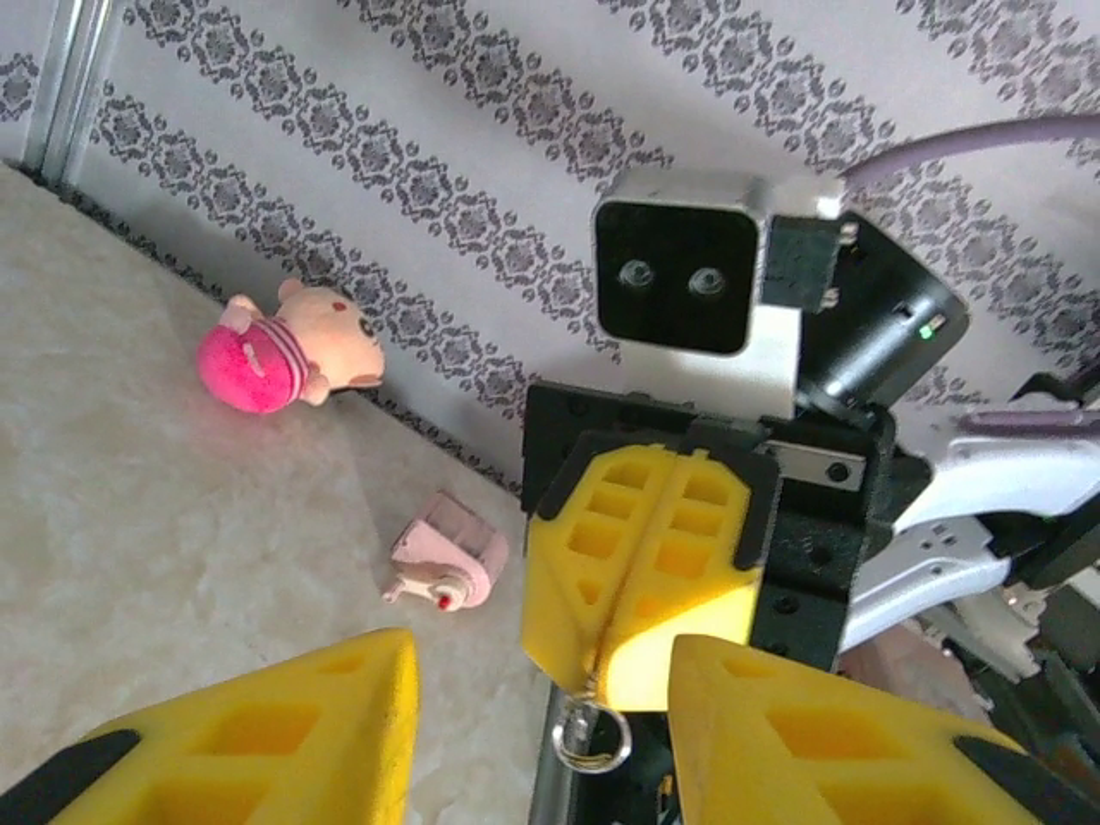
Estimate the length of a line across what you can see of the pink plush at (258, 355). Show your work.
True size ≈ 15.6 cm
Edge pixels: (200, 374), (366, 322)
Apparent size = √((366 − 200)² + (374 − 322)²) = 174 px
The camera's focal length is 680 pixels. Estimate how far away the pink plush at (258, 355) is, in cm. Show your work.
Distance = focal length × true size ÷ apparent size = 680 × 15.6 ÷ 174 = 61.0 cm
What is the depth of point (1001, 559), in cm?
43.8
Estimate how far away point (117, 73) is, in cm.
68.8
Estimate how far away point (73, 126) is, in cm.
70.7
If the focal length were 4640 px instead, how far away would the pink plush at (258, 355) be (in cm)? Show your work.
Distance = focal length × true size ÷ apparent size = 4640 × 15.6 ÷ 174 = 416.0 cm
